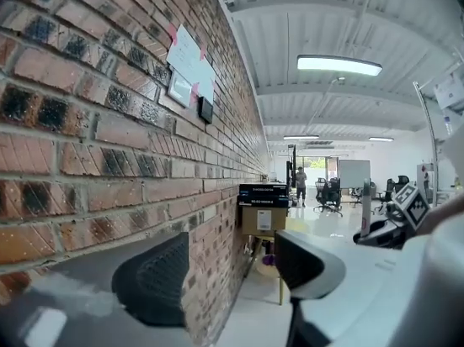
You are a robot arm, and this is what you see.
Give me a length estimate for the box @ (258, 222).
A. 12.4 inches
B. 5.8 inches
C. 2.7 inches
A.
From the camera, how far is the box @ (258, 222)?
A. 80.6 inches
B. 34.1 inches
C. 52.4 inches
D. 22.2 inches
B.
